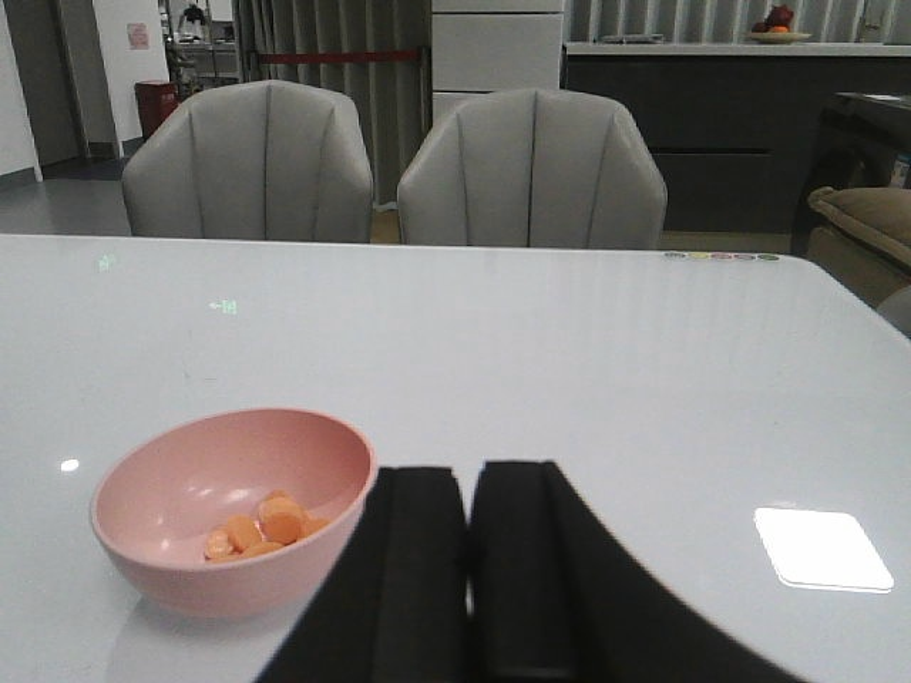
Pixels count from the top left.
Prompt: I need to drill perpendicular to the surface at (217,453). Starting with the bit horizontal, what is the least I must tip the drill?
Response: About 22°.

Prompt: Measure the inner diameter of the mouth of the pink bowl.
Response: About 13.0 centimeters.

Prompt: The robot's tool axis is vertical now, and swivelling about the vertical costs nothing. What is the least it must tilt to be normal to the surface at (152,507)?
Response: About 68°.

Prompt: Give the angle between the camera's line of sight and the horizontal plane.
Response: About 24°.

